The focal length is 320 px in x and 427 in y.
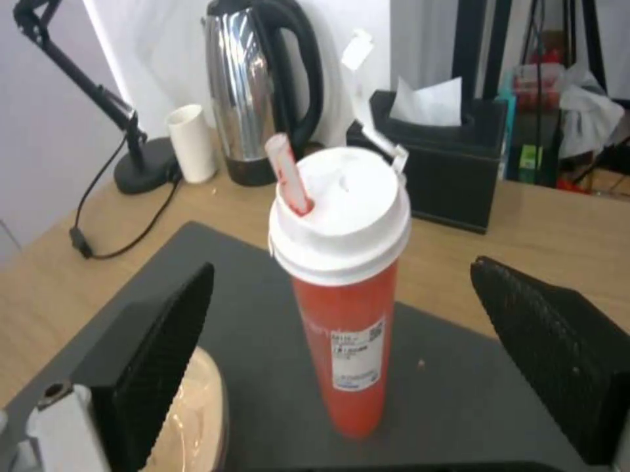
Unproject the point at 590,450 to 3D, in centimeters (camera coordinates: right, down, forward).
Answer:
(6.5, 3.7, 7.5)

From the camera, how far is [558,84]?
32.46 inches

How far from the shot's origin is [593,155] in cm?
144.6

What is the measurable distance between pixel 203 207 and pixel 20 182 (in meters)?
0.67

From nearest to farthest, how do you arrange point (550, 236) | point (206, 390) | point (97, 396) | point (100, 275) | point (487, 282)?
point (97, 396)
point (487, 282)
point (206, 390)
point (550, 236)
point (100, 275)

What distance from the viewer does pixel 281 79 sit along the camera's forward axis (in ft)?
1.77

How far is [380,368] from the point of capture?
0.24m

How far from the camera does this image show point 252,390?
34.1 cm

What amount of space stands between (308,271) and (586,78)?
1.97 meters

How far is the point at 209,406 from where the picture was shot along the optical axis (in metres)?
0.27

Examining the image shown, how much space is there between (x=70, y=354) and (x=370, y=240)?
1.400 ft

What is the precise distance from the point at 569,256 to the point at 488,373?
0.19m

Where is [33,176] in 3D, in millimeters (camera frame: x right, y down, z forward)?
(-788, -132, 874)

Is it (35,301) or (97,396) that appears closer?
(97,396)

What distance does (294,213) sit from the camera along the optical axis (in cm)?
18.4

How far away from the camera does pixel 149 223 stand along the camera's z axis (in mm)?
567

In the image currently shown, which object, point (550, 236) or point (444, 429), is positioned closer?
point (444, 429)

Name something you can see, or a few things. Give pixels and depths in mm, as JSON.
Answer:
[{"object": "cup", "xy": [344, 328], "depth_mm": 205}]
